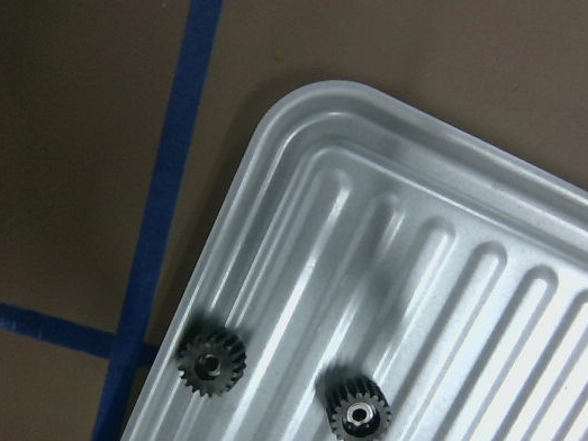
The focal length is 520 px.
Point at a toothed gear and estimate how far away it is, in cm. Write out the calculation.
Position in the image: (210, 366)
Edge pixels: (181, 372), (245, 355)
Apparent size = sqrt((245 - 181)^2 + (372 - 355)^2) = 66 px
True size ≈ 2.2 cm
Depth = focal length * true size / apparent size = 520 * 2.2 / 66 = 17.3 cm
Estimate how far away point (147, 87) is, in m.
0.172
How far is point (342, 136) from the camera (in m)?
0.173
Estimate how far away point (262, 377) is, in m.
0.188
